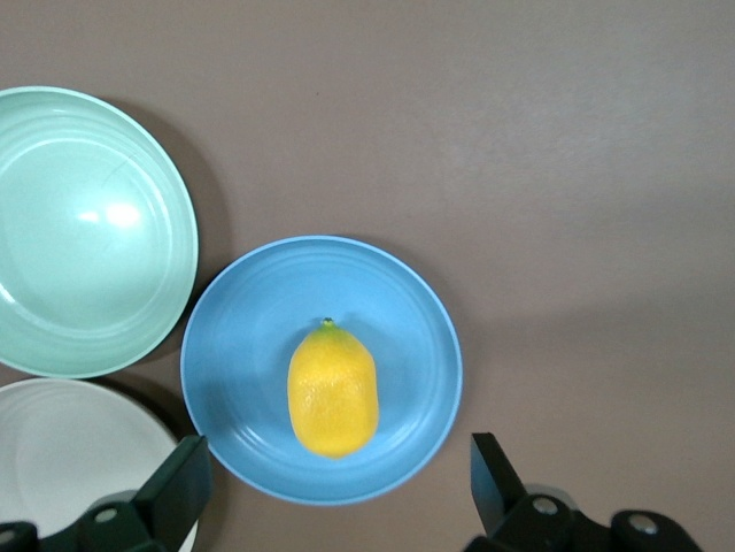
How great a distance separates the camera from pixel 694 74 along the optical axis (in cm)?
29.9

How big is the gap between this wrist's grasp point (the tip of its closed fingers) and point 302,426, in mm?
122

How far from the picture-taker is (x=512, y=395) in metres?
0.336

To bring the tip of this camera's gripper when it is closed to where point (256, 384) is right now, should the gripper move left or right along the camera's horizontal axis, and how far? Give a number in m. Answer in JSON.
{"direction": "left", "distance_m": 0.074}

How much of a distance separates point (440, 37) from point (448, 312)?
7.52 inches

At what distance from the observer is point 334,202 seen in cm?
31.8

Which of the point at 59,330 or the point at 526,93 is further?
the point at 59,330

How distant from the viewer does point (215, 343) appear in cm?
32.1

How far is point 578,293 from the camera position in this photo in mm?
323

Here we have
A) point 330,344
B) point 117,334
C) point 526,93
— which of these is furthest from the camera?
point 117,334

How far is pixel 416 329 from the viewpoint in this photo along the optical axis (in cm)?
31.9

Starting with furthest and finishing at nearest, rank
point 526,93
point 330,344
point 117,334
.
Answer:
point 117,334, point 526,93, point 330,344

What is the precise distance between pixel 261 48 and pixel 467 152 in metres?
0.160

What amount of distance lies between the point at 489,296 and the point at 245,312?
17.8cm

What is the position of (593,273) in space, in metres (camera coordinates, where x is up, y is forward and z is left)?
(0.003, 0.320, -0.161)

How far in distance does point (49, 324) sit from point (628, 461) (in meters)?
0.451

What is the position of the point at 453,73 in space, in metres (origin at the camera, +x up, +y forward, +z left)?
(0.140, 0.304, -0.057)

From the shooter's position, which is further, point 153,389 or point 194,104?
point 153,389

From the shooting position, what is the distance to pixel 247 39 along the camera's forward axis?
0.999ft

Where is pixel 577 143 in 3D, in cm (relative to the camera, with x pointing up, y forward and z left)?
(9.4, 30.8, -14.4)

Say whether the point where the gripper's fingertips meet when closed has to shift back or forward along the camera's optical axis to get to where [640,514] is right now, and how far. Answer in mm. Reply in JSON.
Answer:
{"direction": "back", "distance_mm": 66}

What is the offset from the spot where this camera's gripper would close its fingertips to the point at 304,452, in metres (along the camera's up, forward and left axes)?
(-0.072, 0.172, 0.039)

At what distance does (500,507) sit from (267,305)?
23.6cm

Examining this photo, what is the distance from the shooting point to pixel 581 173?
1.019ft

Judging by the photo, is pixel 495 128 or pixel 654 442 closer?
pixel 495 128

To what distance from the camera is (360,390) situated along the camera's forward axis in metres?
0.274

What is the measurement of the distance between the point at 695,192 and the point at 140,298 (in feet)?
1.329
